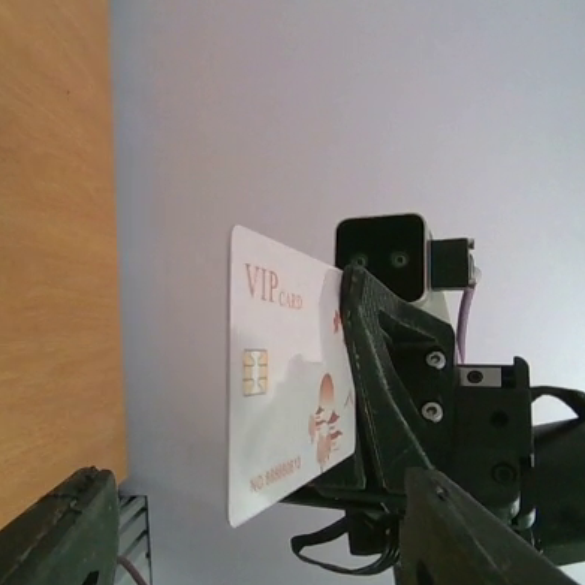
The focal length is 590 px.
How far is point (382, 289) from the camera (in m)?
0.179
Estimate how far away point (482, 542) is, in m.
0.069
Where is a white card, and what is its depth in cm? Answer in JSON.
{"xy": [292, 403], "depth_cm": 13.0}
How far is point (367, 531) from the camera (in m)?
0.249
